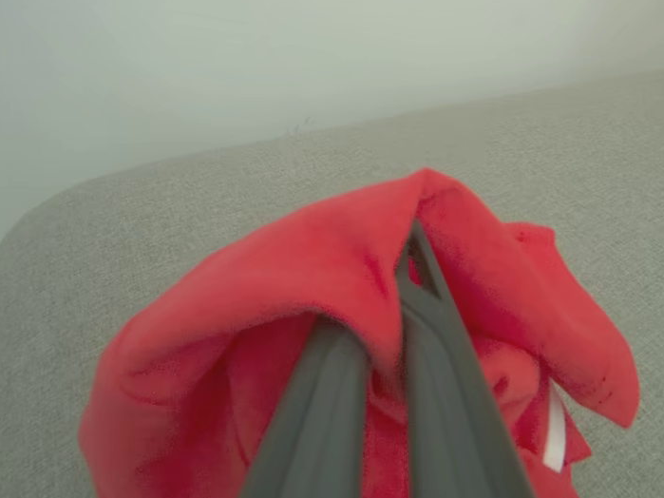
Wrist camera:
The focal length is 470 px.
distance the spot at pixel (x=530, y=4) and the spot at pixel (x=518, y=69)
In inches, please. 4.0 inches
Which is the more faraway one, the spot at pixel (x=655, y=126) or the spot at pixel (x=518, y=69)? the spot at pixel (x=518, y=69)
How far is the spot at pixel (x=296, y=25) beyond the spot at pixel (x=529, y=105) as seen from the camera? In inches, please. 6.1 inches
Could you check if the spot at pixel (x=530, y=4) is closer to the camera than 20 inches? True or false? false
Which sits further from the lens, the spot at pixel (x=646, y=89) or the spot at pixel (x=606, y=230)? the spot at pixel (x=646, y=89)
